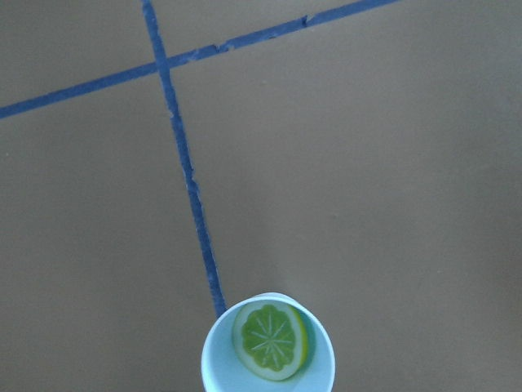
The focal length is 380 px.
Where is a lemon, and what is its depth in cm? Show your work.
Pixel: (269, 331)
Edge pixels: (232, 340), (307, 340)
Size in pixels = 307 − 232 = 75 px
Actual size ≈ 5.9 cm
Distance from the camera = focal length × actual size ÷ size in pixels = 380 × 5.9 ÷ 75 = 29.9 cm
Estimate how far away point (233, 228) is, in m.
0.311
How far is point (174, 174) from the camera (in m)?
0.318
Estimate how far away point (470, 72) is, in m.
0.312
